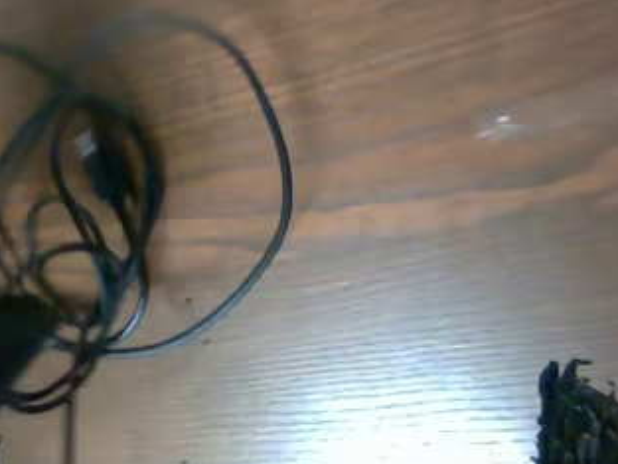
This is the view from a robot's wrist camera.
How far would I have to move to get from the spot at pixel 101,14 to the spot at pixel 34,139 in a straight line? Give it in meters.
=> About 0.086 metres.
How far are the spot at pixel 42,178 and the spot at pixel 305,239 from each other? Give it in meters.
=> About 0.169 metres.
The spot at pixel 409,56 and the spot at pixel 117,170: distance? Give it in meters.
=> About 0.171 metres.
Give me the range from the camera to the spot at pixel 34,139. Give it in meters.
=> About 0.373 metres.
